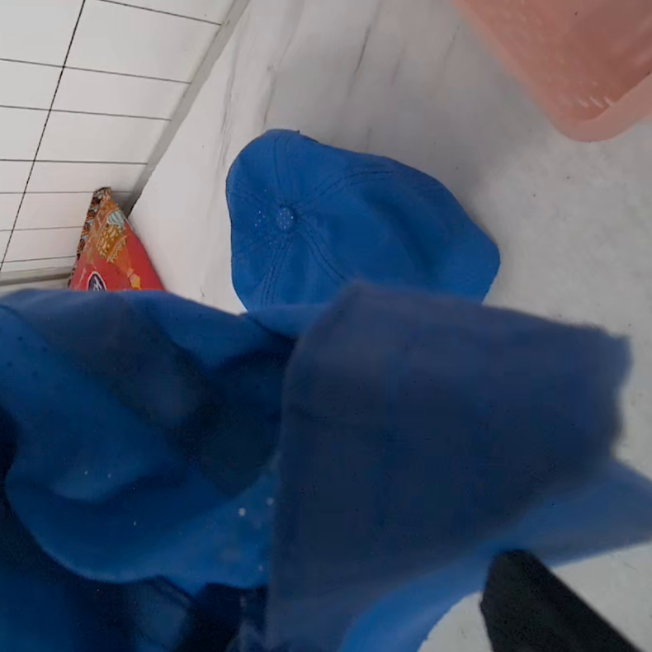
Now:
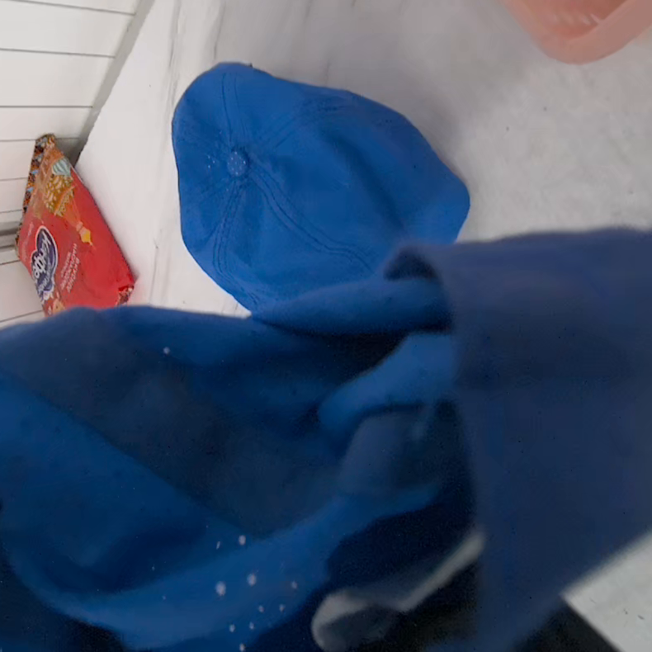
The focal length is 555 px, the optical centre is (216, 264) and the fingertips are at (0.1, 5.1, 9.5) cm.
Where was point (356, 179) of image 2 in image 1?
[395, 236]
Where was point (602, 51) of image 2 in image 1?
[612, 132]
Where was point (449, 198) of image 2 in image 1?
[479, 256]
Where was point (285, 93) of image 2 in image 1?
[330, 158]
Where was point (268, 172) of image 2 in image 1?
[314, 227]
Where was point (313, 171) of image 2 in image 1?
[354, 227]
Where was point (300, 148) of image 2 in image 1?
[344, 207]
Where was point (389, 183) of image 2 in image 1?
[426, 241]
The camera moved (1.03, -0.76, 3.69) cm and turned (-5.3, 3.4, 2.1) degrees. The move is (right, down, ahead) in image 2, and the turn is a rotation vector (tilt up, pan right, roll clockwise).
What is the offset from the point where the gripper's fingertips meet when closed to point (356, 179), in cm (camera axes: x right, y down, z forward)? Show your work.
In image 1: (395, 236)
Lens distortion: small
Without the rotation = (395, 236) rotated by (5.3, -3.4, -2.1) degrees = (359, 179)
Shift in x = 359 - 356 = 3 px, too small to triangulate
Depth ≈ 30.0 cm
Right of the camera ≈ 7.6 cm
Down from the camera ≈ -4.3 cm
Offset = (right, down, depth) - fingertips = (7.6, -4.3, 30.0) - (0.1, 5.1, 9.5) = (7.5, -9.4, 20.5) cm
Would the fingertips close on that exact spot? no
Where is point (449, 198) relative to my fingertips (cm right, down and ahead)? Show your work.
In image 1: (479, 256)
Lens distortion: small
Without the rotation = (479, 256) rotated by (5.3, -3.4, -2.1) degrees = (440, 196)
Shift in x = 440 - 449 = -9 px, too small to triangulate
Depth ≈ 31.1 cm
Right of the camera ≈ 13.1 cm
Down from the camera ≈ -3.5 cm
Offset = (right, down, depth) - fingertips = (13.1, -3.5, 31.1) - (0.1, 5.1, 9.5) = (13.0, -8.6, 21.6) cm
Would the fingertips close on that exact spot? no
